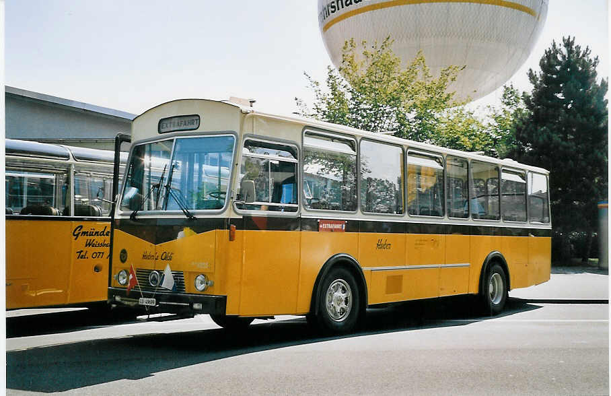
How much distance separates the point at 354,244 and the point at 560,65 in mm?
24329

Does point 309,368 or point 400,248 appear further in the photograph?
point 400,248

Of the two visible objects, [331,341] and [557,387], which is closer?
[557,387]

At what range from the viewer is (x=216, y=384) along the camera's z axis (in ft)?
21.3

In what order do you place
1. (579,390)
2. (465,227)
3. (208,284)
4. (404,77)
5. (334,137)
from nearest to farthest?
(579,390), (208,284), (334,137), (465,227), (404,77)

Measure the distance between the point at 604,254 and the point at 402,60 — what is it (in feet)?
42.5

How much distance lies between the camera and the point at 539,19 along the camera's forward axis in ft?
115

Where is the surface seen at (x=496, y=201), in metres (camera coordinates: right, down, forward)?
(3.74, 0.07, 13.83)

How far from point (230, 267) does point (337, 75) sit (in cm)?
2180

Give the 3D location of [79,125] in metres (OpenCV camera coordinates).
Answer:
(-7.64, -2.45, 23.88)

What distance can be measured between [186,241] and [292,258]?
1.42 metres

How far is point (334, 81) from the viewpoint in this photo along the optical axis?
28.7 metres

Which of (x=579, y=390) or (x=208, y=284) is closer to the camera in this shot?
(x=579, y=390)

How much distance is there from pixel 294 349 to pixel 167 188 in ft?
8.47

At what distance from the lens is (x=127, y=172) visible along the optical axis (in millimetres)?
9680

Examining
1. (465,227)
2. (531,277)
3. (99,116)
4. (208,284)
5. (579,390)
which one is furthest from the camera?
(99,116)

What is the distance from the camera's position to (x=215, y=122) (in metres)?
8.81

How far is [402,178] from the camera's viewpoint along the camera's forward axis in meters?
11.3

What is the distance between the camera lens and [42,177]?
35.2 feet

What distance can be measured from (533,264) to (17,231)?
10.4 meters

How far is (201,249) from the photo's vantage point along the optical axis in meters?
8.48

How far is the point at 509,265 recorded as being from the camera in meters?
14.3

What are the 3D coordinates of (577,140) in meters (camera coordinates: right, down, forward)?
(11.35, -2.40, 29.50)
